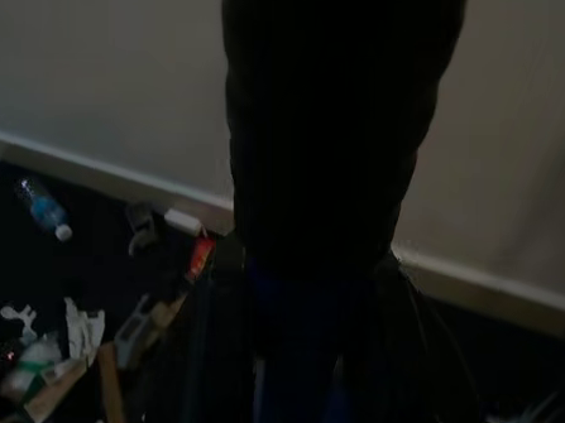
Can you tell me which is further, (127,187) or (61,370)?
(127,187)

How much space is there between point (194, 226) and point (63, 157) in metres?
0.332

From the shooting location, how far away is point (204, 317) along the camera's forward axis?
7.3 cm

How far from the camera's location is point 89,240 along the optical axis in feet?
3.421

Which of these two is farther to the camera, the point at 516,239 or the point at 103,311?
the point at 103,311

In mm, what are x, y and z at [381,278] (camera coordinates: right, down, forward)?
(15, 10, 79)

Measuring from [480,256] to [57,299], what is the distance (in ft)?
2.463

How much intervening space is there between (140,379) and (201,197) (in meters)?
0.342

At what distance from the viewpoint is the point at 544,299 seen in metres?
0.814

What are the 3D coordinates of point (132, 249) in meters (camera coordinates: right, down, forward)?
(-0.298, 0.074, 1.011)

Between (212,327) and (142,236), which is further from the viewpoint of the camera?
(142,236)

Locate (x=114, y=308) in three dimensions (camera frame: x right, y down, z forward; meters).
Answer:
(-0.309, 0.178, 0.942)

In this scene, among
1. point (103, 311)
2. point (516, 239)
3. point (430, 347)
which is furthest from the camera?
point (103, 311)

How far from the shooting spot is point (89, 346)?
0.848 m

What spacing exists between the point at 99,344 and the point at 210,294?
0.847m

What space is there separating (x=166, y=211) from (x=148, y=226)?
0.164 feet

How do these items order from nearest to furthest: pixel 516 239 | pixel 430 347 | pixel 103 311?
pixel 430 347, pixel 516 239, pixel 103 311

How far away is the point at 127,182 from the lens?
1.042m

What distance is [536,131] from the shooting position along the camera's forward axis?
0.585 m

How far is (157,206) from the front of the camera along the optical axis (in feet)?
3.474

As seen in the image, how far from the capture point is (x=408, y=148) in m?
0.064

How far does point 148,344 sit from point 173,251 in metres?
0.213

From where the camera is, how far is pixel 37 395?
0.775m
